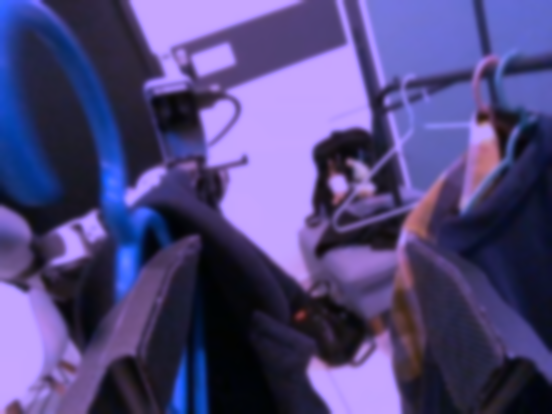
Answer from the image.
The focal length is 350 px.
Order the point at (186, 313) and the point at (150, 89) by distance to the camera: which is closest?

The point at (186, 313)

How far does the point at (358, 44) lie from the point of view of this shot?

72.7 cm

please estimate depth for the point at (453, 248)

34.5 cm

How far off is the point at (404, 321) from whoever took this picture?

39.6 cm

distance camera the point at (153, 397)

7.0 cm

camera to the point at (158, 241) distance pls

14.6 cm

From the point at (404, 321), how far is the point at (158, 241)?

33.7 cm

